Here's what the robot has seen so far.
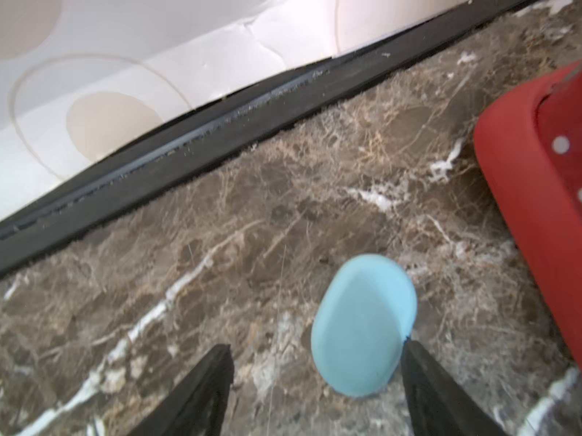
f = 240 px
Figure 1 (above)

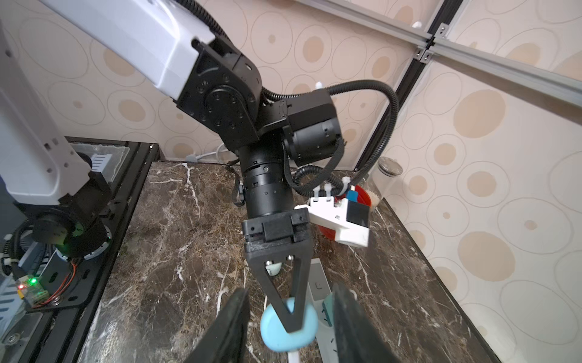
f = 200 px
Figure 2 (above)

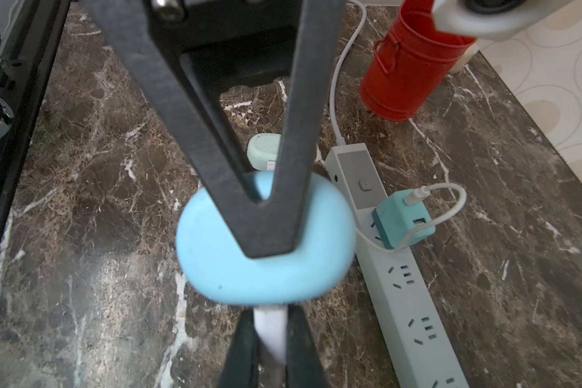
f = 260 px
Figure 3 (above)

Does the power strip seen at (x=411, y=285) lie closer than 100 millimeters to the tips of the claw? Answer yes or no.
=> no
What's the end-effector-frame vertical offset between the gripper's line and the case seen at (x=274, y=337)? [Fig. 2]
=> down by 123 millimeters
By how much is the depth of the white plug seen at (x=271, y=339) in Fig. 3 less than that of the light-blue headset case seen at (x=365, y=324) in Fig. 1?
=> 24 millimeters
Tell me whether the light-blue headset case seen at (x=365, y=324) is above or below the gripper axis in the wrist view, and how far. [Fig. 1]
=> up by 3 millimeters
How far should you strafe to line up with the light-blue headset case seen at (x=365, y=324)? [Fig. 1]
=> right by 20 millimeters
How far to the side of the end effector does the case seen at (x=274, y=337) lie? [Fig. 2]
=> left by 16 millimeters
